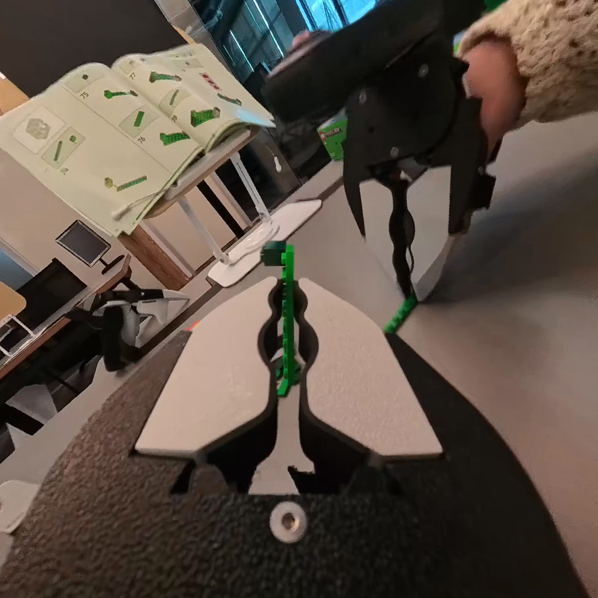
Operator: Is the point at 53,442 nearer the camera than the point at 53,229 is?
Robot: Yes.
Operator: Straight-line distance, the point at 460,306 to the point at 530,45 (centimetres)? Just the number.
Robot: 15.4
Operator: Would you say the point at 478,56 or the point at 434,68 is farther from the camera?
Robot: point at 478,56
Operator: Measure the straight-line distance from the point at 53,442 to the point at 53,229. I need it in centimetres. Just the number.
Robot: 353.4
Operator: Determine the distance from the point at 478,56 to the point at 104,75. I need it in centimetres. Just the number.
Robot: 45.7
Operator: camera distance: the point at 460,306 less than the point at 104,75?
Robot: Yes.
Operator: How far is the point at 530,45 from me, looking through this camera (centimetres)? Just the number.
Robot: 18.8
